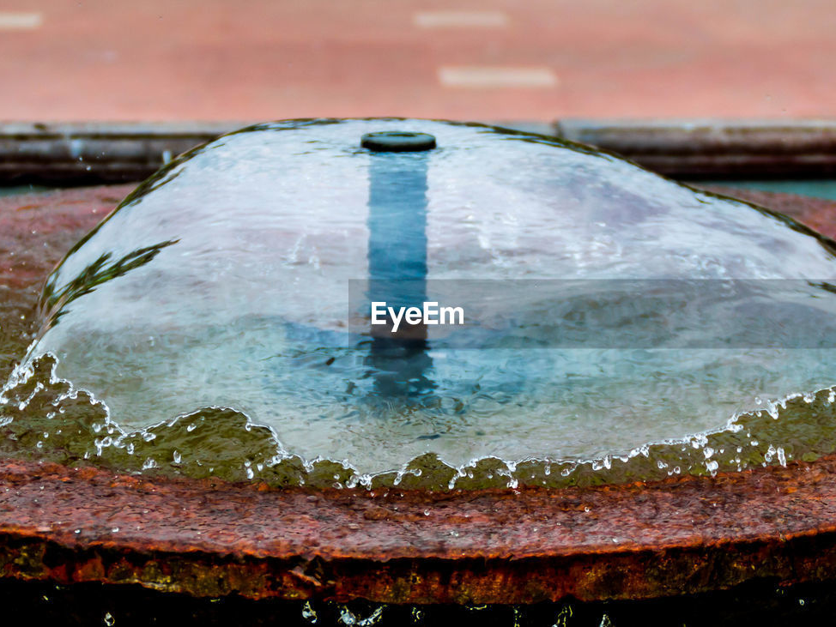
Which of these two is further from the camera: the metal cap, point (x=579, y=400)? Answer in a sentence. From the camera's viewpoint, the farther of the metal cap and point (x=579, y=400) is the metal cap.
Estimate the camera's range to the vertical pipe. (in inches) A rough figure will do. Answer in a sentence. The picture puts the vertical pipe at a depth of 42 inches.
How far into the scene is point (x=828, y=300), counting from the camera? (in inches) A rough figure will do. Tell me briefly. Point (x=828, y=300) lies at roughly 44 inches from the camera.
